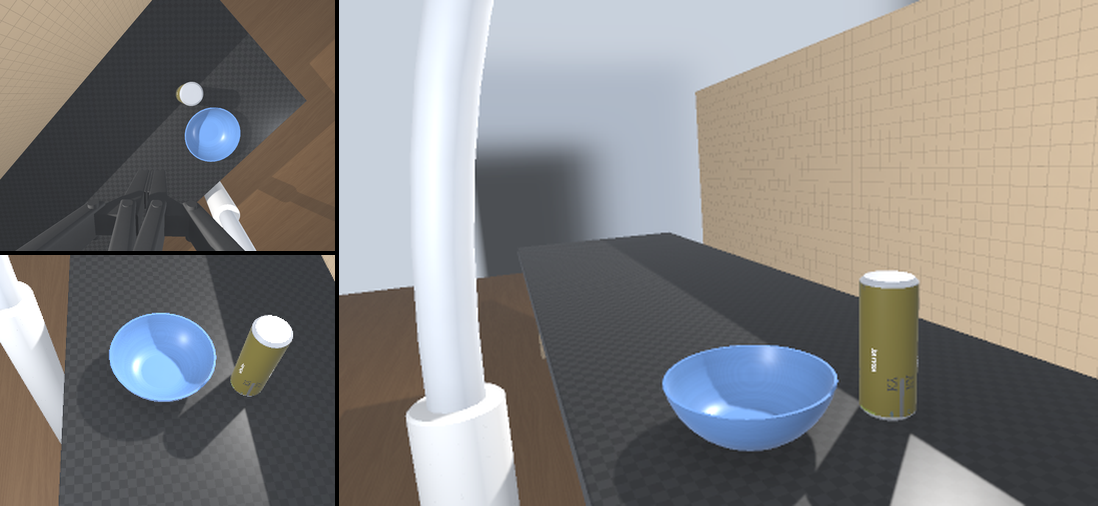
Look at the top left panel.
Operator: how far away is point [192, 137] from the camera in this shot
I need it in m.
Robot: Roughly 0.511 metres.
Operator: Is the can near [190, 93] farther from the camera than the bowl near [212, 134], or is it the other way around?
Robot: The bowl.
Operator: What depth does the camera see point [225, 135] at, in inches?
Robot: Roughly 20.2 inches.
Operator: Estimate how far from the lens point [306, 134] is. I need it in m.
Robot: Roughly 1.239 metres.
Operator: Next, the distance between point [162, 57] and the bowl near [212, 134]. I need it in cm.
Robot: Roughly 27.3 centimetres.
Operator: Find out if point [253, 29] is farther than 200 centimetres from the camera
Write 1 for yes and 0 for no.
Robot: 0
